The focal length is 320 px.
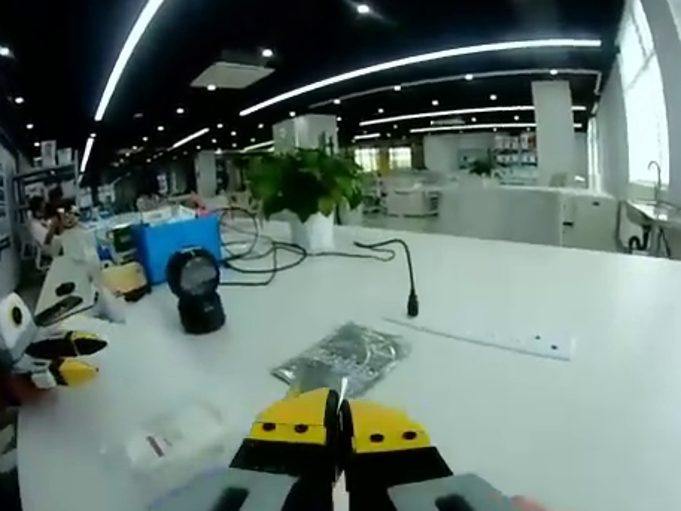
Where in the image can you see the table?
(634, 395)

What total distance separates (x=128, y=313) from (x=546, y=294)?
831mm

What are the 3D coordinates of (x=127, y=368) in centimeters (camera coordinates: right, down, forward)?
(-31.5, 16.9, 36.7)

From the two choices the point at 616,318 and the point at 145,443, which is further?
the point at 616,318

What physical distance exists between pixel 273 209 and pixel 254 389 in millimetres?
653

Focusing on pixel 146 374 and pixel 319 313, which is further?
pixel 319 313

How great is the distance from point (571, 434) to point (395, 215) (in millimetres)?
4398

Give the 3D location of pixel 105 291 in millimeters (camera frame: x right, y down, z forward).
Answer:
(-502, 81, 535)

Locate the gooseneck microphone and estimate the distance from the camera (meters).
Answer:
(412, 300), 0.482 meters

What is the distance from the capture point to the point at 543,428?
8.76 inches

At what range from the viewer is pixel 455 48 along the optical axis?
3.20 metres

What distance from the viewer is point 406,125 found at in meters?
5.13

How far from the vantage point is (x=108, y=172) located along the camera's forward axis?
5.28m

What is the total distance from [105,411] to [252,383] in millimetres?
203

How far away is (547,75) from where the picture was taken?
3619 millimetres

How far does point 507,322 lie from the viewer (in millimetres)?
430

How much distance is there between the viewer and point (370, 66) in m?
3.89

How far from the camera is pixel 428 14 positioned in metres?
2.58

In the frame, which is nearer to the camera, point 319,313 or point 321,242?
point 319,313
